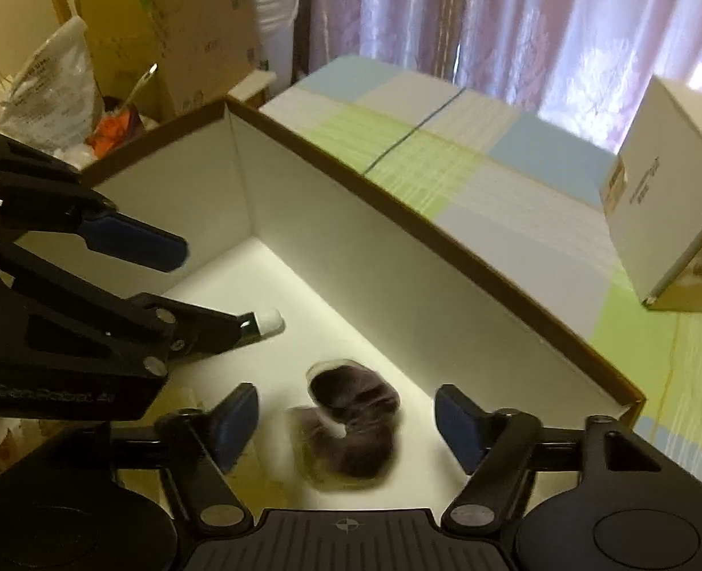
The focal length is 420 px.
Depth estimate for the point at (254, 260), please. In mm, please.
Around 284 mm.
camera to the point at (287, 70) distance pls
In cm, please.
Around 135.0 cm.
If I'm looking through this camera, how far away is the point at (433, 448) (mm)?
Around 203 mm.
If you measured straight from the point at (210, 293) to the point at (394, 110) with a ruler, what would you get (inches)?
Around 10.4 in.
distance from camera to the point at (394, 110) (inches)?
Around 15.9 in.
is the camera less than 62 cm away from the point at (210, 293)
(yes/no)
Yes.
